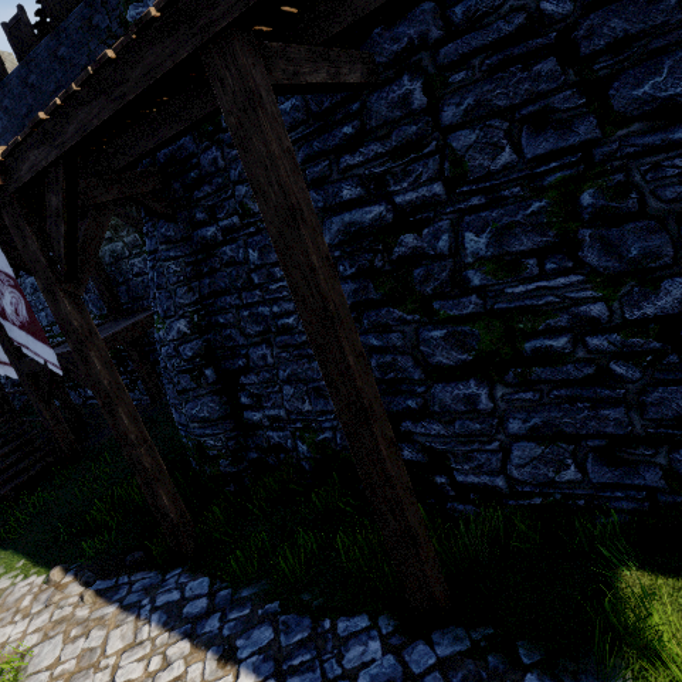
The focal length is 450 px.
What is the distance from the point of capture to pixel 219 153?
6434 millimetres

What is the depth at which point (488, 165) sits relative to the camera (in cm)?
463

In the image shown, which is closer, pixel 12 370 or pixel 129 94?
pixel 129 94

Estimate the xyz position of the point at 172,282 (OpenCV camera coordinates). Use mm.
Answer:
(-2793, -983, 7309)

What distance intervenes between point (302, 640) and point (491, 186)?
5.13m

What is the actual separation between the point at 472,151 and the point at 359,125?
1.38 meters

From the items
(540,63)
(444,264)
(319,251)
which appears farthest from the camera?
(444,264)

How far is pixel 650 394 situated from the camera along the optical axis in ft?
14.8

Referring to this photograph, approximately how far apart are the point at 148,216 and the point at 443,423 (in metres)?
5.63

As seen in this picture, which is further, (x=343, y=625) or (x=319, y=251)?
(x=343, y=625)

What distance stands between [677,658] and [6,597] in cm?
858

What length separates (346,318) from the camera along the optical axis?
12.3ft

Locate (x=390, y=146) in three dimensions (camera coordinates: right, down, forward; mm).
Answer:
(564, -2236, 5047)

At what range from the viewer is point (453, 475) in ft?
19.4

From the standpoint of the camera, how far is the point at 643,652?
396cm

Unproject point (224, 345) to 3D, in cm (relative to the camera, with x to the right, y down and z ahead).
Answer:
(-195, 4, 751)

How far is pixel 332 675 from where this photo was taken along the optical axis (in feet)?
15.0

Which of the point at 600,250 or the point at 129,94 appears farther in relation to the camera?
the point at 600,250

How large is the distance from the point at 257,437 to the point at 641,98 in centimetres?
662

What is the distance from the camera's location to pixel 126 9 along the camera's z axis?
6.62 m

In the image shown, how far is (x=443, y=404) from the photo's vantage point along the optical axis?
5.58 metres

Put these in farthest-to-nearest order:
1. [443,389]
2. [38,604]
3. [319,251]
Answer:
1. [38,604]
2. [443,389]
3. [319,251]

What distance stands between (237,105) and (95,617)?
21.7 ft
